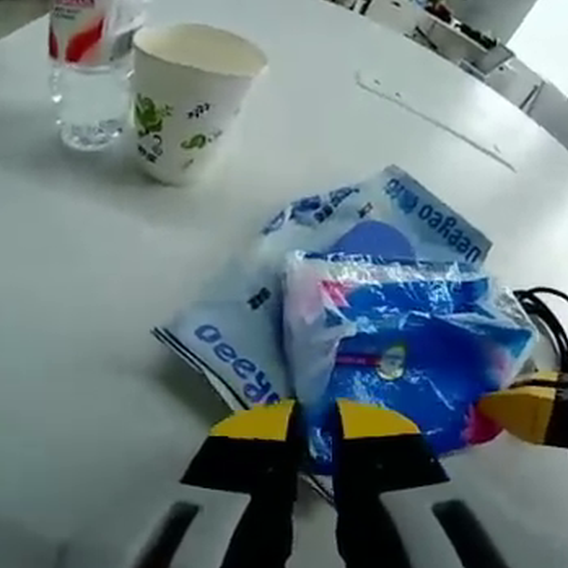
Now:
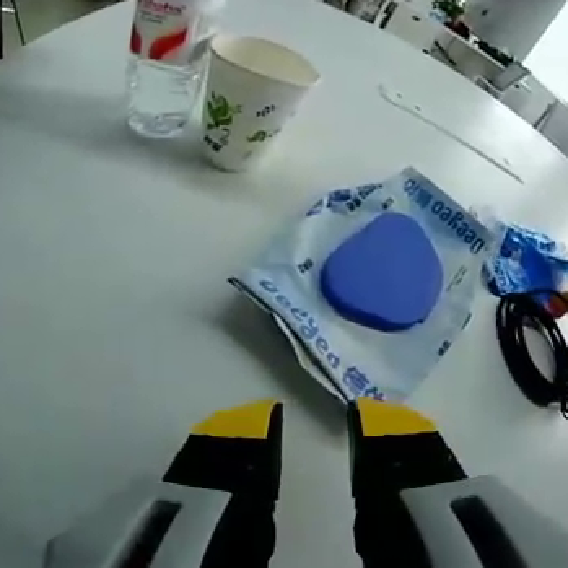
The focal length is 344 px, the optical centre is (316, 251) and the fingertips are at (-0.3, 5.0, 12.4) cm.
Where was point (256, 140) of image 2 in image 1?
[194, 147]
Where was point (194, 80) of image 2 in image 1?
[126, 80]
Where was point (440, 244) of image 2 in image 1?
[428, 256]
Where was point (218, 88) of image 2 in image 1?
[144, 89]
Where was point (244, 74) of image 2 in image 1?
[172, 68]
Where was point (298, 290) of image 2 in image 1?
[249, 332]
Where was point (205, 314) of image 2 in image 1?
[139, 367]
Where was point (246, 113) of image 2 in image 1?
[177, 115]
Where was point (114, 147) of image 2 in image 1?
[45, 166]
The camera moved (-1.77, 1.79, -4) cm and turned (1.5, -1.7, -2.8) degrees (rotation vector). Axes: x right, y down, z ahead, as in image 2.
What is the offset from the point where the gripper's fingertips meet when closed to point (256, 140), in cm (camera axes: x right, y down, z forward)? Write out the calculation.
Same point in image 1: (194, 147)
Lens distortion: too large to triangulate
Depth ≈ 21.5 cm
Right of the camera ≈ -3.9 cm
Down from the camera ≈ -7.3 cm
Offset = (right, down, depth) − fingertips = (-3.9, -7.3, 21.5) − (-0.3, 5.0, 12.4) = (-3.6, -12.3, 9.1) cm
Would closing now pinch that exact spot? no
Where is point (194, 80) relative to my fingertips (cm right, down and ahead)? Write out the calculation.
Same point in image 1: (126, 80)
Lens distortion: too large to triangulate
Depth ≈ 20.4 cm
Right of the camera ≈ -8.3 cm
Down from the camera ≈ -11.7 cm
Offset = (right, down, depth) − fingertips = (-8.3, -11.7, 20.4) − (-0.3, 5.0, 12.4) = (-8.0, -16.7, 8.0) cm
Would closing now pinch that exact spot? no
